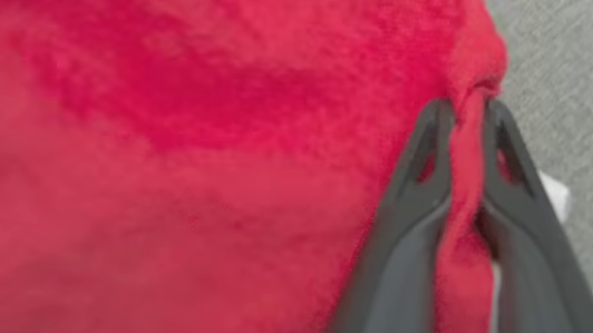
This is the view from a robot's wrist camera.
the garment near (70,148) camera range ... 5.2 in.
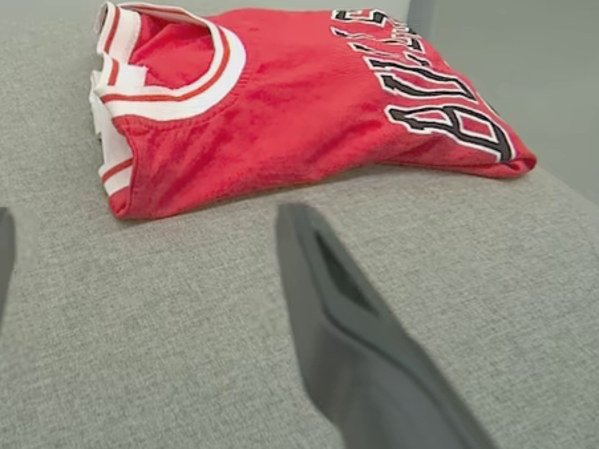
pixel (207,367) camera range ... 9.4 in.
